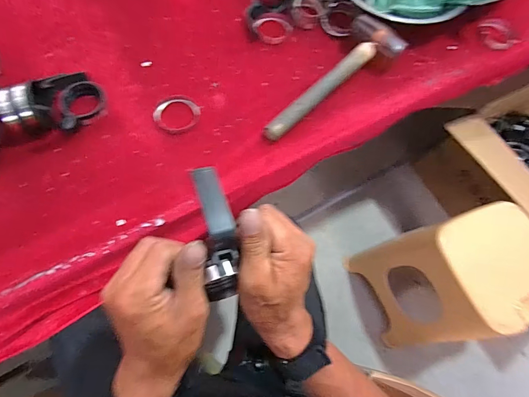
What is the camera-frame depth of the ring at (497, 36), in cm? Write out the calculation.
Edges: (478, 34), (515, 34)
Real size parallel to the image plane: about 7.7 cm
Apparent size = 515 - 478 = 37 px
Focal length: about 310 px
Distance = focal length * real size / apparent size = 310 * 7.7 / 37 = 64.5 cm
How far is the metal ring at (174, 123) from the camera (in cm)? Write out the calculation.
Edges: (152, 114), (201, 114)
Real size parallel to the image plane: about 8.5 cm
Apparent size = 201 - 152 = 49 px
Distance = focal length * real size / apparent size = 310 * 8.5 / 49 = 53.8 cm
